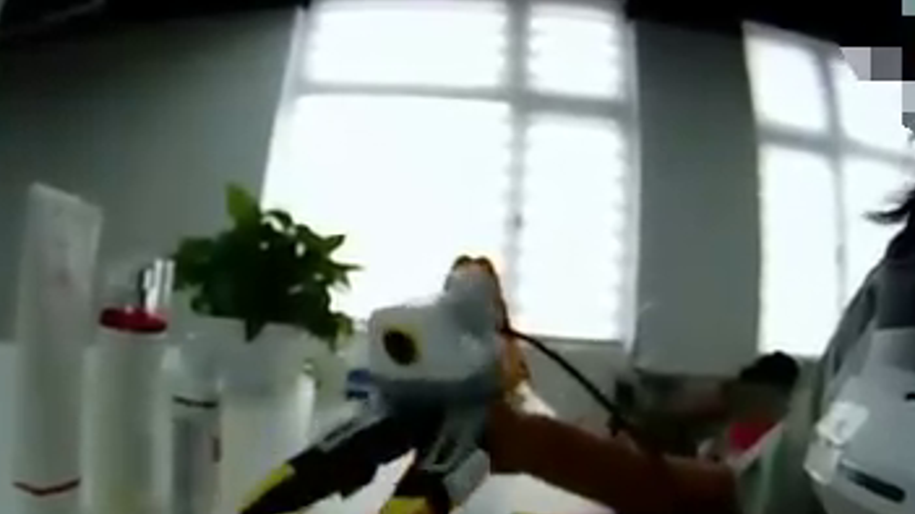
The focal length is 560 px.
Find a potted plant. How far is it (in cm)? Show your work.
Location: (269, 301)
Edge pixels: (203, 238), (331, 348)
Size in pixels = √((331 - 203)² + (348 - 238)²) = 169 px
True size ≈ 32.4 cm
Distance = focal length × true size / size in pixels = 560 × 32.4 / 169 = 107.4 cm
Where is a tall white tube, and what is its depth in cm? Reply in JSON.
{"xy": [56, 361], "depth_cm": 24.1}
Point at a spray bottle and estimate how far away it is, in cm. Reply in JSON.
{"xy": [131, 410], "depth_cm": 30.8}
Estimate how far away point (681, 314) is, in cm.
223.7
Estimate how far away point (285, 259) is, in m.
1.007
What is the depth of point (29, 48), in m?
2.905
